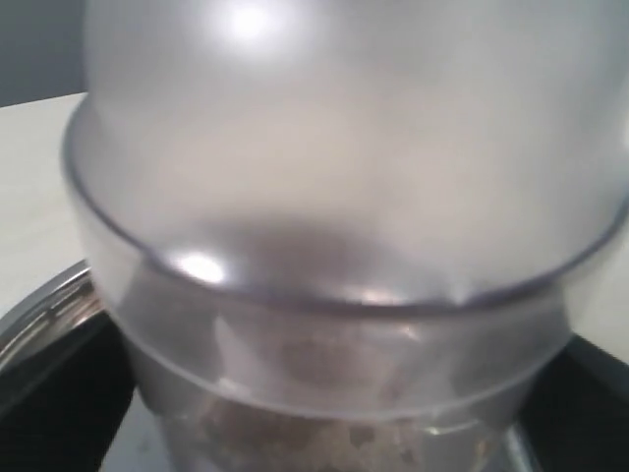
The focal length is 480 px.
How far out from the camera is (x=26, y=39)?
2.209 ft

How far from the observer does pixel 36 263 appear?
0.275 m

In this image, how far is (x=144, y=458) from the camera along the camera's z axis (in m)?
0.190

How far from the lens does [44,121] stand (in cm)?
41.2

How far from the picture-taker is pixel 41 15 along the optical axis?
665 millimetres

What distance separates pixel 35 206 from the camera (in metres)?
0.318

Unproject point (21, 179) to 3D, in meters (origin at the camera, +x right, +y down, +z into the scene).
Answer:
(-0.203, -0.024, 0.341)

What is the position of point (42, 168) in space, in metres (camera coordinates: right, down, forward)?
(-0.195, -0.033, 0.353)

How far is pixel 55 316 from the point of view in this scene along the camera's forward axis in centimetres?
20.3

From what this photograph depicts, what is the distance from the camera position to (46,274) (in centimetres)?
26.8

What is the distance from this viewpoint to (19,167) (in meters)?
0.354
